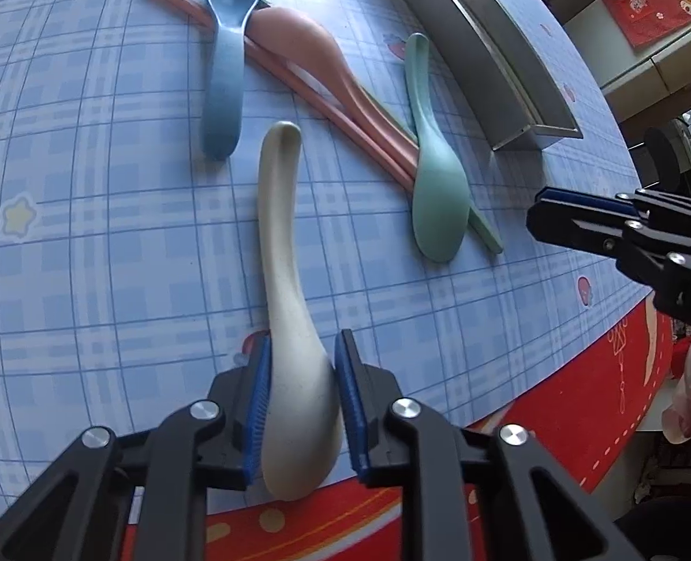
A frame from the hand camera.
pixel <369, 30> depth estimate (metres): 0.194
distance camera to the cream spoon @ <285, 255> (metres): 0.132
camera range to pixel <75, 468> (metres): 0.049
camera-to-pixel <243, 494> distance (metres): 0.116
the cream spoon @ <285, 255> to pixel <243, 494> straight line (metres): 0.096
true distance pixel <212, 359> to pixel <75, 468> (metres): 0.074
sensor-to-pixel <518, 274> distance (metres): 0.206
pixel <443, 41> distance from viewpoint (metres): 0.215
